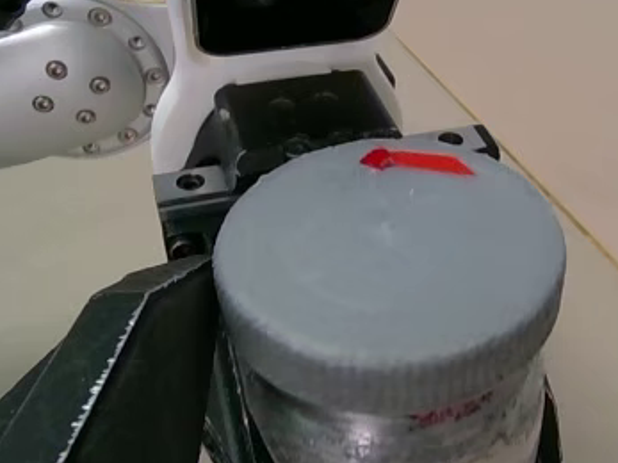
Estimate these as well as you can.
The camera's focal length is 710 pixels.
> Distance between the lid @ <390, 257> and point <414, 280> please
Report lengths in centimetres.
0.5 cm.
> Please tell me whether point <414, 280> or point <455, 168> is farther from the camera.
Point <455, 168>.
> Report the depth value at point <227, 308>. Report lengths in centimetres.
9.1 cm.
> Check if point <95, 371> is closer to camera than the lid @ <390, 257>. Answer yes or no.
Yes.
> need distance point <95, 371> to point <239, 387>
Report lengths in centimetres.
3.7 cm.
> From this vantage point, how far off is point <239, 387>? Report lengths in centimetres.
10.2 cm.
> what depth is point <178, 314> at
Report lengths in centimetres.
8.3 cm.
